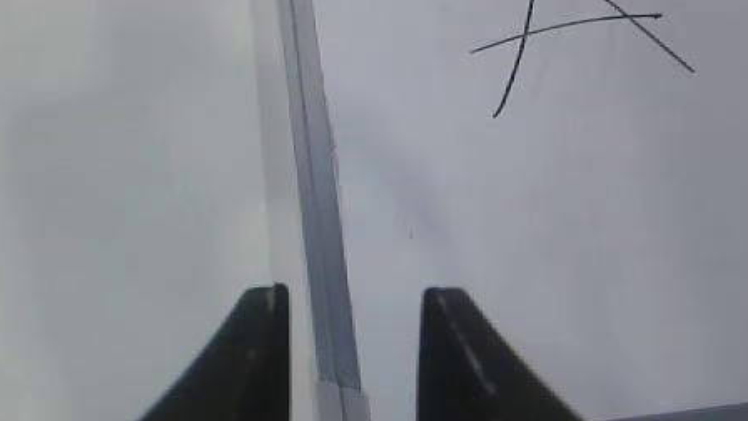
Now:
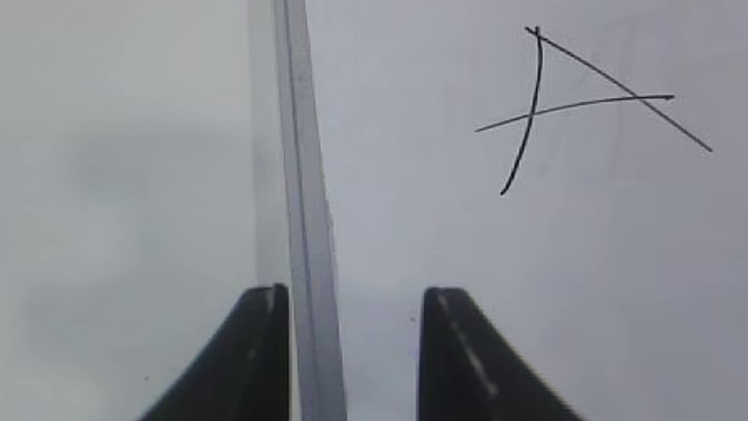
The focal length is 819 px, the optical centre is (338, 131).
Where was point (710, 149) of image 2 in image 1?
[694, 71]
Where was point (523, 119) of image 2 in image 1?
[516, 39]
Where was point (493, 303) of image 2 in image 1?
[484, 222]
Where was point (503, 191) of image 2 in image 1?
[495, 113]
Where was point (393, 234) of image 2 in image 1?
[392, 157]
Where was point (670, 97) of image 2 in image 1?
[658, 16]
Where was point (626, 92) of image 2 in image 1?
[617, 11]
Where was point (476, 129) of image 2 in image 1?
[471, 50]
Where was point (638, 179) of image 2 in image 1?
[622, 101]
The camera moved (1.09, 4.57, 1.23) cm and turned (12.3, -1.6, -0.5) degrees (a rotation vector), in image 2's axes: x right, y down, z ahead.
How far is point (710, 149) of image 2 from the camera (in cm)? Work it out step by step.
In image 1: (694, 71)
Lens distortion: small
Corrected for the turn = (694, 71) rotated by (-12.3, 1.6, 0.5) degrees = (724, 251)
Shift in y = 251 - 149 = 102 px
Pixels from centre = 251 - 131 = 120 px
Depth = (focal length * move down - pixels from centre * move ahead) / shift = (819 * 4.57 - 120 * 1.23) / 102 = (3742.83 - 147.6) / 102 = 3595.23 / 102 = 35.2 cm
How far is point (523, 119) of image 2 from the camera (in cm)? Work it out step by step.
In image 1: (516, 39)
Lens distortion: small
Corrected for the turn = (516, 39) rotated by (-12.3, 1.6, 0.5) degrees = (540, 217)
Shift in y = 217 - 119 = 98 px
Pixels from centre = 217 - 131 = 86 px
Depth = (focal length * move down - pixels from centre * move ahead) / shift = (819 * 4.57 - 86 * 1.23) / 98 = (3742.83 - 105.78) / 98 = 3637.05 / 98 = 37.1 cm
